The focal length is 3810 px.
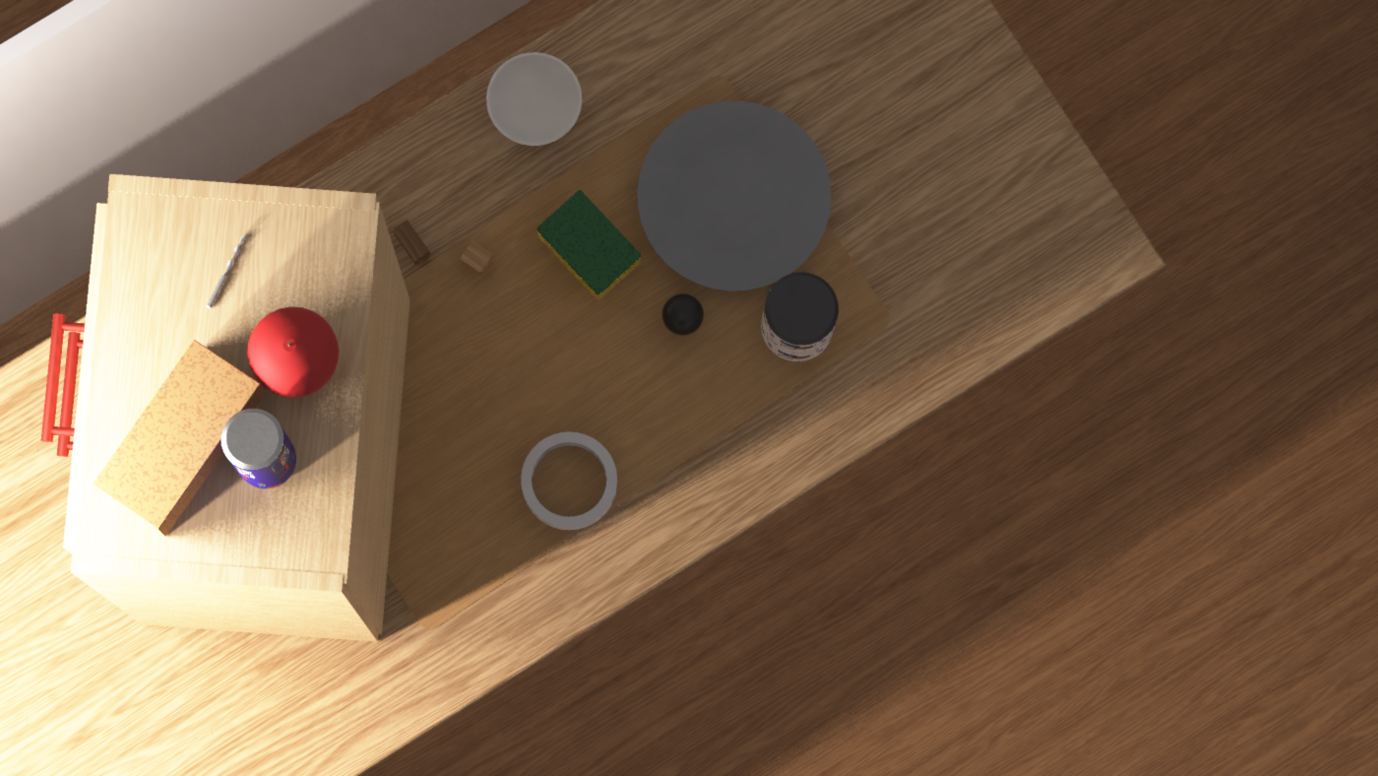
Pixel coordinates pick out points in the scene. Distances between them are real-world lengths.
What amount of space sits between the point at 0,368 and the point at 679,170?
72.4cm

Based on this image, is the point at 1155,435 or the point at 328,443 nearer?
the point at 328,443

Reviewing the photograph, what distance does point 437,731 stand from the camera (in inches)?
181.62

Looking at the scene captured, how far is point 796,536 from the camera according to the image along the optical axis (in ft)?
15.279

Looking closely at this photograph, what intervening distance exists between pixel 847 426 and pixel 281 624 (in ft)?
2.017

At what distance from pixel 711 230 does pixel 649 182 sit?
0.081 meters

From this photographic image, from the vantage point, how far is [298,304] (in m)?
3.397

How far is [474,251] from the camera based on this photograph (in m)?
3.896

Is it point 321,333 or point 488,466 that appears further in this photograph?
point 488,466

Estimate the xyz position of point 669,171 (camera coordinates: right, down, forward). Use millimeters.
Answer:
(-20, -222, 3917)

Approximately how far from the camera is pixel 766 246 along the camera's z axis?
12.832 feet

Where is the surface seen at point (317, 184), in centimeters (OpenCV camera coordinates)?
(-38.3, -20.9, 392.2)

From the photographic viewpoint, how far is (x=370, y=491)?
356.2 cm

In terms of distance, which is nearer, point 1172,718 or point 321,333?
point 321,333

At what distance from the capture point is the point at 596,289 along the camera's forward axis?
3.870 m

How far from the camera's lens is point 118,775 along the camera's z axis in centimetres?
382.6

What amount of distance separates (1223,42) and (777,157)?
103.5 cm
